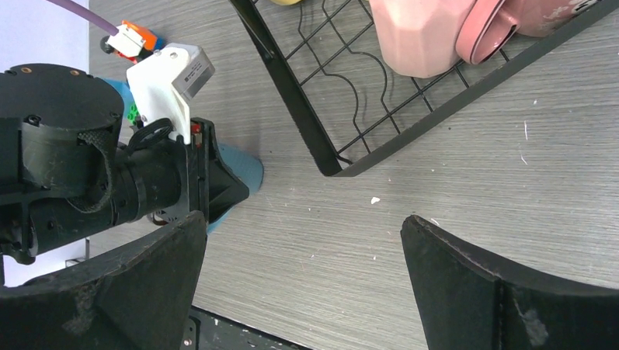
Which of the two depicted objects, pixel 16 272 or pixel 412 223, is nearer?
pixel 412 223

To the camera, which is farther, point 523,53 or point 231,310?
point 231,310

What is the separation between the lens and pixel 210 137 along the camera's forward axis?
294 millimetres

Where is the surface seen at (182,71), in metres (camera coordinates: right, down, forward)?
(-0.092, -0.075, 0.246)

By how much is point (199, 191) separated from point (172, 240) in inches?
7.24

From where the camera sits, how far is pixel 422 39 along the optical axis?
24.2cm

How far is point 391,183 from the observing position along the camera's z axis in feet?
1.165

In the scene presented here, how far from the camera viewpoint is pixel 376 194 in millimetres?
363

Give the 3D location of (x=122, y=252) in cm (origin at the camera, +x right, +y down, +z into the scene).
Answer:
(-5.4, 2.3, 9.6)

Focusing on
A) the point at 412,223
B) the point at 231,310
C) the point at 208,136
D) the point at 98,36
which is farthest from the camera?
the point at 98,36

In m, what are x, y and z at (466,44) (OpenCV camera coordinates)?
(0.113, -0.094, 0.242)

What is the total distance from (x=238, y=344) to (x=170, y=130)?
0.338m

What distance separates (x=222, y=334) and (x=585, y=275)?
17.27 inches

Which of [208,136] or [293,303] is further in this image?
[293,303]

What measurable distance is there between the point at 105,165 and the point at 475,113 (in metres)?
0.304

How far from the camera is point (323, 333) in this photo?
1.309 ft

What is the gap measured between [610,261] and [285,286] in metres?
0.325

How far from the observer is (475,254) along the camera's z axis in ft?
0.316

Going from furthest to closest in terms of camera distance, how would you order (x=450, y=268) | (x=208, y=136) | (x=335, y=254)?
1. (x=335, y=254)
2. (x=208, y=136)
3. (x=450, y=268)

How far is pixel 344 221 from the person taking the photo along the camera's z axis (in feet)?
1.257

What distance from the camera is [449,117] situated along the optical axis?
1.067 feet

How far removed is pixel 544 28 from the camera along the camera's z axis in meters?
0.248

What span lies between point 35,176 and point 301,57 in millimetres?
287
